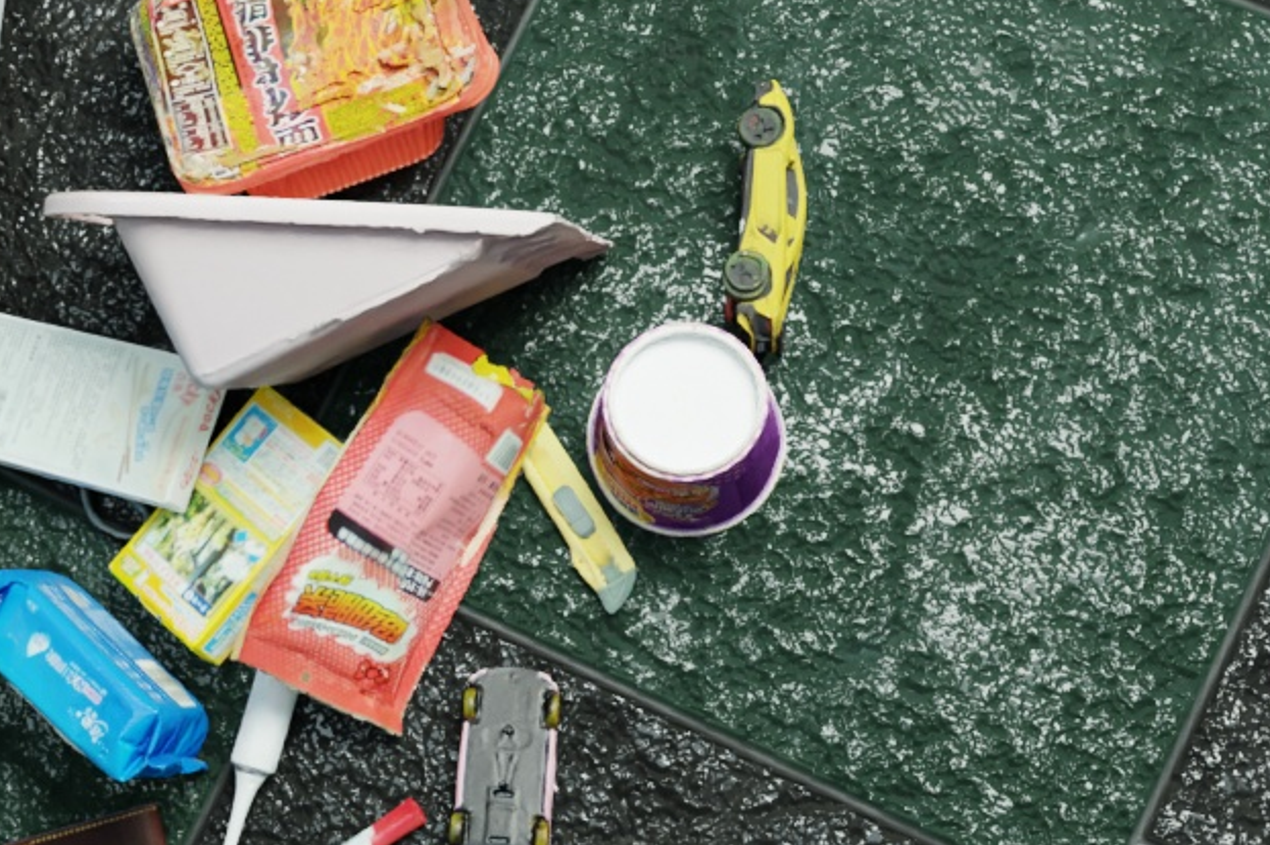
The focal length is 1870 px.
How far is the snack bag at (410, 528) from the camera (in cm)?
100.7
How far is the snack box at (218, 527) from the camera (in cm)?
104.6
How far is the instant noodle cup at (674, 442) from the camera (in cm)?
100.1
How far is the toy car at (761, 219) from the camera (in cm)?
102.7
